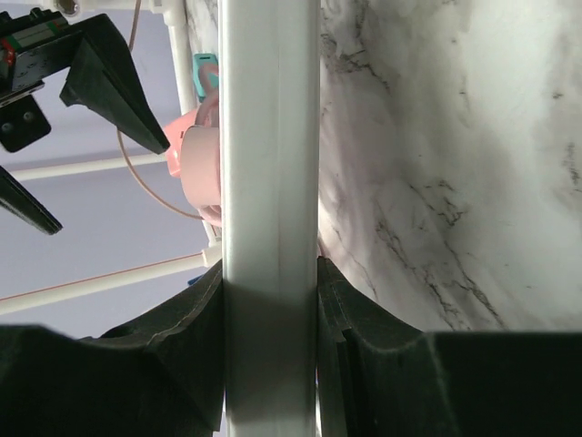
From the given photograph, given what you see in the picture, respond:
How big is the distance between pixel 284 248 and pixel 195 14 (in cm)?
48.6

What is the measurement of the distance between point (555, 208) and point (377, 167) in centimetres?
8.2

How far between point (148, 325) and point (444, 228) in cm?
10.8

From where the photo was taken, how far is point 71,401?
0.137 feet

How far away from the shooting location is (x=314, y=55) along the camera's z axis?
0.344 ft

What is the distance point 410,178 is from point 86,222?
826mm

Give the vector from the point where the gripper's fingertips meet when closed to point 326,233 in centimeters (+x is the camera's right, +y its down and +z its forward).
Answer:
(2.8, -1.2, 9.1)

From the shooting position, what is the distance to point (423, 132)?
5.31 inches

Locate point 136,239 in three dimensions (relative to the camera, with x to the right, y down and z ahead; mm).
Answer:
(-352, 38, 798)

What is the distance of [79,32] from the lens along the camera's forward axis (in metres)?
0.205

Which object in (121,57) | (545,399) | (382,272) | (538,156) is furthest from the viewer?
(121,57)

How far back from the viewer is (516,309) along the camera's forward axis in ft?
0.370

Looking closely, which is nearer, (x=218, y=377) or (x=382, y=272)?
(x=218, y=377)

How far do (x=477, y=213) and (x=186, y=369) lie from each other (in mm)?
101

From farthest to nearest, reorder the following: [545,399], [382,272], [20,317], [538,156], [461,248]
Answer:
[20,317] > [382,272] > [461,248] > [538,156] > [545,399]

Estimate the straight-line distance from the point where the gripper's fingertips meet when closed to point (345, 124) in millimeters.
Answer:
87

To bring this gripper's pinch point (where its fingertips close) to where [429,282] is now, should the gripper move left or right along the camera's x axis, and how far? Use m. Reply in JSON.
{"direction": "right", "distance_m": 0.064}

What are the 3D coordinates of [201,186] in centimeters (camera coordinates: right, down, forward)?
(-4.1, -1.6, 16.0)

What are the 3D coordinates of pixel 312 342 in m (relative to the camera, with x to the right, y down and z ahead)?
(0.006, 0.039, 0.115)

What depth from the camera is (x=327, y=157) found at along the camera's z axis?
213mm

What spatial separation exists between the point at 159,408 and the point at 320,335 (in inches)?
2.03

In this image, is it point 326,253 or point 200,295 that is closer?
point 200,295

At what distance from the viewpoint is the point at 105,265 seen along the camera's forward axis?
75.5cm

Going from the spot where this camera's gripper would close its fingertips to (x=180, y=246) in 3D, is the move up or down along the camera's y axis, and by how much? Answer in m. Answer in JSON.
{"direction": "down", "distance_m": 0.035}

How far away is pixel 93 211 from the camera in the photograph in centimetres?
81.1

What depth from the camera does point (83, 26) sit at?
20.7 centimetres

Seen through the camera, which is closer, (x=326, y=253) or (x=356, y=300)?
(x=356, y=300)
